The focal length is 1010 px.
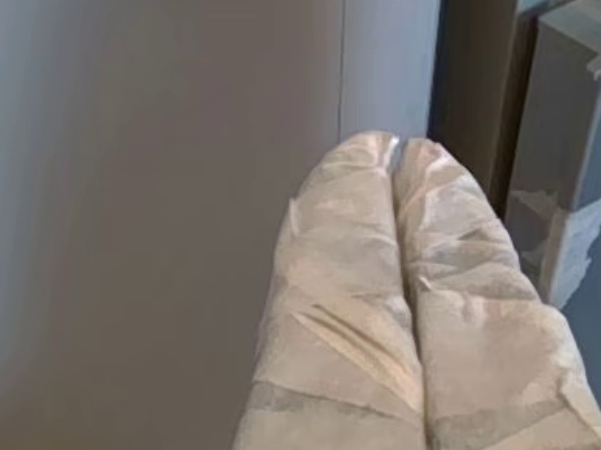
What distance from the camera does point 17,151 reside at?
16.20 inches

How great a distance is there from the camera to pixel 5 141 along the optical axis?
404mm

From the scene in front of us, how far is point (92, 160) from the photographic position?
1.442ft

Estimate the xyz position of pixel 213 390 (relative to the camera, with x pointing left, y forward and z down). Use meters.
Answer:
(0.054, 0.611, 0.099)

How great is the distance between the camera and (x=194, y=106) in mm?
458

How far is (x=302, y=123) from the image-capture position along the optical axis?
51.3 centimetres

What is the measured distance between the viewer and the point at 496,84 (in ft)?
1.892

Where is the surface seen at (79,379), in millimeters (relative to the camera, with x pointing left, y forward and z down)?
(116, 526, 80)

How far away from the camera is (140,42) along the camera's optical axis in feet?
1.370

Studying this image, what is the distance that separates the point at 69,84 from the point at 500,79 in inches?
10.40

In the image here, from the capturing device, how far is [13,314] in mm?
467

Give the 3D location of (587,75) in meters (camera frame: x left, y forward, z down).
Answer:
(-0.146, 0.520, -0.077)

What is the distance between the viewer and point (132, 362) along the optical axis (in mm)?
545
